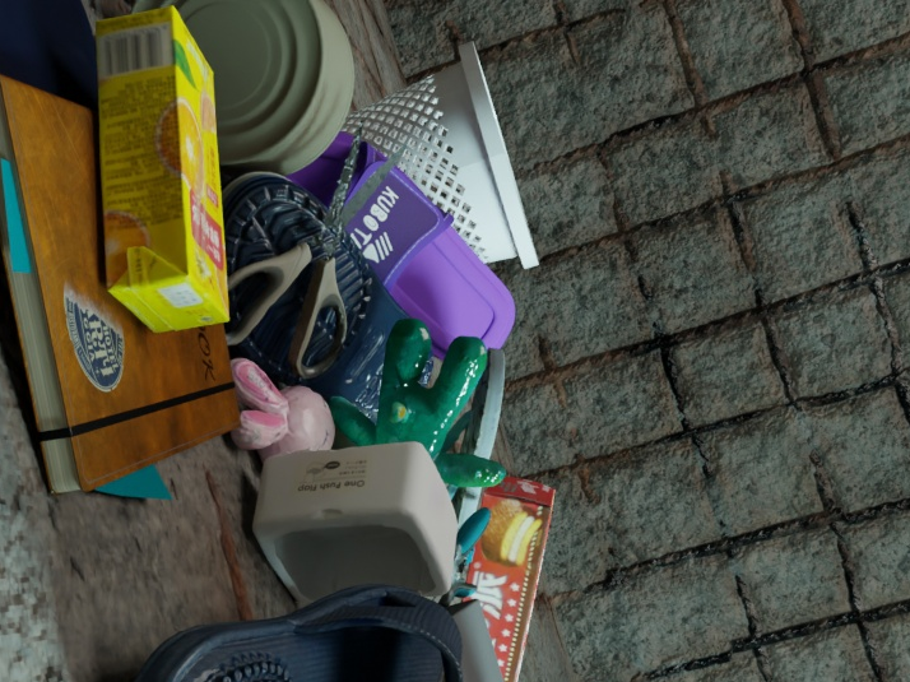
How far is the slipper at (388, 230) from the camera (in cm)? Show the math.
Edge pixels: (329, 145), (501, 347)
Real span across the line of sight ≈ 20.2 cm
Span in the image = sqrt((501 - 329)^2 + (347 - 145)^2) = 265 px
Focal length ≈ 1170 px
Distance = focal length * real span / span in the image = 1170 * 20.2 / 265 = 89.2 cm
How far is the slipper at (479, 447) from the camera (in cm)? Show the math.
Edge pixels: (495, 348), (446, 599)
Real span across the line of sight ≈ 21.1 cm
Span in the image = sqrt((495 - 446)^2 + (599 - 348)^2) = 256 px
Distance = focal length * real span / span in the image = 1170 * 21.1 / 256 = 96.4 cm
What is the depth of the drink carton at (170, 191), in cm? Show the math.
Edge pixels: (150, 10), (170, 331)
Real span across the line of sight ≈ 14.7 cm
Span in the image = sqrt((170 - 150)^2 + (331 - 10)^2) = 322 px
Distance = focal length * real span / span in the image = 1170 * 14.7 / 322 = 53.4 cm
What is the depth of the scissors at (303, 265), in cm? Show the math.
Edge pixels: (284, 177), (284, 383)
Real span across the line of sight ≈ 12.5 cm
Span in the image = 383 - 177 = 206 px
Distance = focal length * real span / span in the image = 1170 * 12.5 / 206 = 71.0 cm
